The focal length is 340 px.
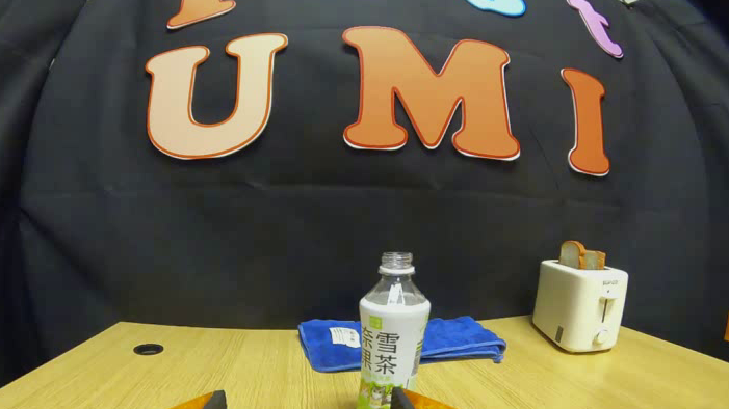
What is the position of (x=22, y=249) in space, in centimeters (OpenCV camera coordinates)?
(-71.4, 7.1, 41.6)

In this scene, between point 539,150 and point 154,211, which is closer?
point 154,211

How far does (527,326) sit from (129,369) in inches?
28.60

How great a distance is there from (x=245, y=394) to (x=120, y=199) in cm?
45.3

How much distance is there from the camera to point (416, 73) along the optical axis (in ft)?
1.978

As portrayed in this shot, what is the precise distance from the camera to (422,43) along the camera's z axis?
61.3cm

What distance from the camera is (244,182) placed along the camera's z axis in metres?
0.542

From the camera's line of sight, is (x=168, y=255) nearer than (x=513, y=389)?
No

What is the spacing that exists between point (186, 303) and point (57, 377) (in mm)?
294

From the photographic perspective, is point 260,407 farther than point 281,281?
No

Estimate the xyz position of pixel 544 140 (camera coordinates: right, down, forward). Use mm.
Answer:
(399, -171, 646)

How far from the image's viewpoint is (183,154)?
0.523 metres

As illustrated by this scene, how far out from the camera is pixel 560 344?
18.22 inches

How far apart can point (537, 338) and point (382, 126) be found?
52.6cm

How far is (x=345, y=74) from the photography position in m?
0.586

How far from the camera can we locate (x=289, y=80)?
567mm

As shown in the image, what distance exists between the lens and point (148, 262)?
1.634 ft

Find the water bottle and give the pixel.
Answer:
[390,354]
